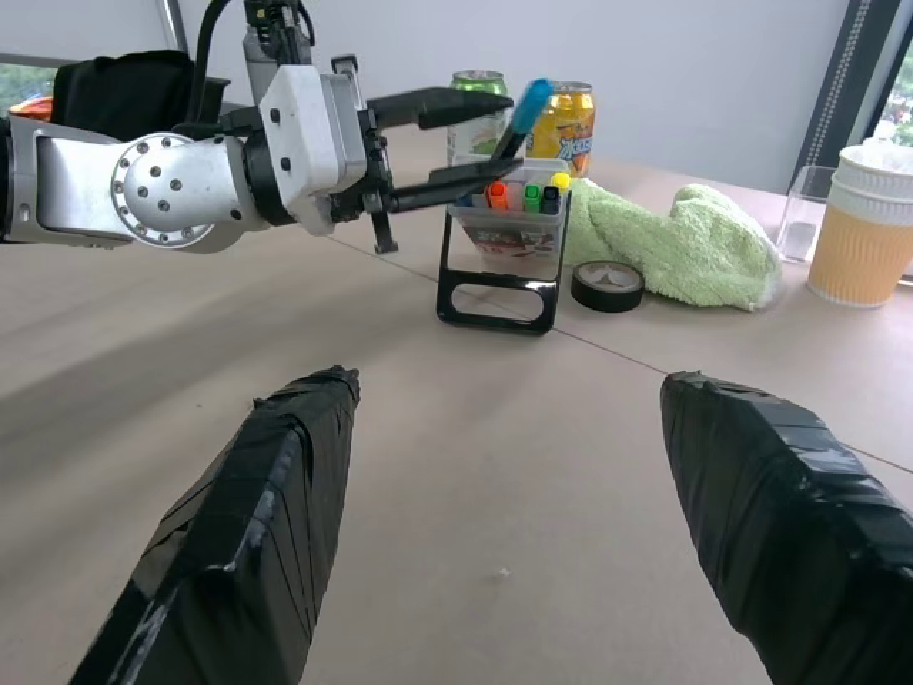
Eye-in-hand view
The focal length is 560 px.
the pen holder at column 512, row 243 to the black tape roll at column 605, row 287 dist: 6.8 centimetres
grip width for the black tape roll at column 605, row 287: 4.8 centimetres
